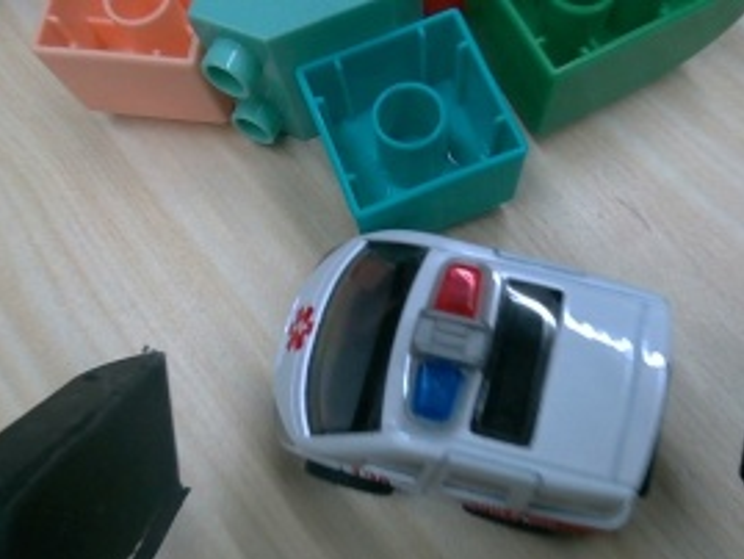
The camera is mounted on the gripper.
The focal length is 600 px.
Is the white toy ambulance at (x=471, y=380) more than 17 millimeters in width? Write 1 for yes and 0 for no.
1
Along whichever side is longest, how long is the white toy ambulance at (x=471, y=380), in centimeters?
5.3 centimeters
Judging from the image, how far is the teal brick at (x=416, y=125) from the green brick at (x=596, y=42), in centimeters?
3.6 centimeters
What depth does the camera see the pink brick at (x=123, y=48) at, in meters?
0.113 meters
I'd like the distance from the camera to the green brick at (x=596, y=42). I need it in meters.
0.109 meters
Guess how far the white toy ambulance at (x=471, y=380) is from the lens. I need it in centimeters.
7.4 centimeters
